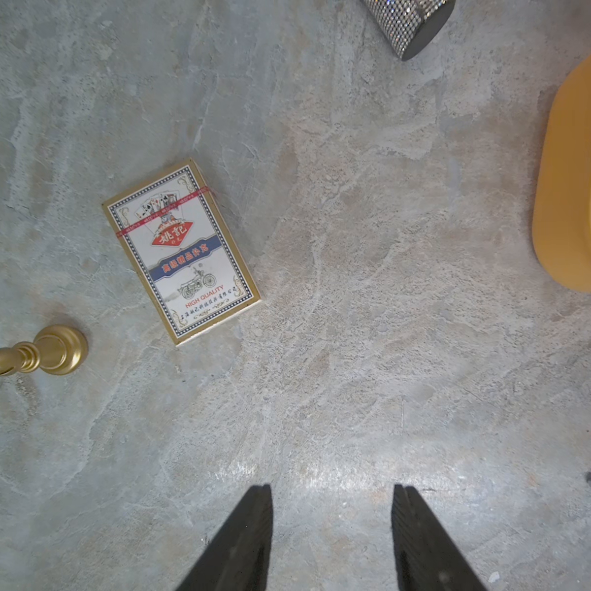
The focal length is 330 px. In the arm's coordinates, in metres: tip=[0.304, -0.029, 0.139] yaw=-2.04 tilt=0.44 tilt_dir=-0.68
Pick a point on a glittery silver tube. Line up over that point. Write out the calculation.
Glittery silver tube: at (411, 21)
Where the gripper would land: (319, 379)
Gap right in the picture ≈ 0.051 m
Gap up in the picture ≈ 0.193 m
Picture right, in the arm's axes = (cos(yaw), sin(yaw)) = (cos(-2.04), sin(-2.04)) = (-0.452, -0.892)
Picture up, in the arm's axes = (-sin(yaw), cos(yaw)) = (0.892, -0.452)
Move = gap right * picture right + gap up * picture up = 0.051 * (-0.452, -0.892) + 0.193 * (0.892, -0.452) = (0.149, -0.133) m
Target = tip + move = (0.304, -0.029) + (0.149, -0.133) = (0.453, -0.162) m
Length of the move = sqrt(0.149^2 + (-0.133)^2) = 0.200 m
Lined up before the move (within 0.02 m)? 0.200 >= 0.02, so no
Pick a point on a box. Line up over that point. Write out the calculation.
Box: at (165, 218)
Where the gripper would land: (319, 379)
Gap right in the picture ≈ -0.088 m
Gap up in the picture ≈ 0.094 m
Picture right, in the arm's axes = (cos(yaw), sin(yaw)) = (cos(-2.04), sin(-2.04)) = (-0.452, -0.892)
Picture up, in the arm's axes = (-sin(yaw), cos(yaw)) = (0.892, -0.452)
Move = gap right * picture right + gap up * picture up = -0.088 * (-0.452, -0.892) + 0.094 * (0.892, -0.452) = (0.124, 0.036) m
Target = tip + move = (0.304, -0.029) + (0.124, 0.036) = (0.428, 0.007) m
Length of the move = sqrt(0.124^2 + 0.036^2) = 0.129 m
Lined up before the move (within 0.02 m)? 0.129 >= 0.02, so no
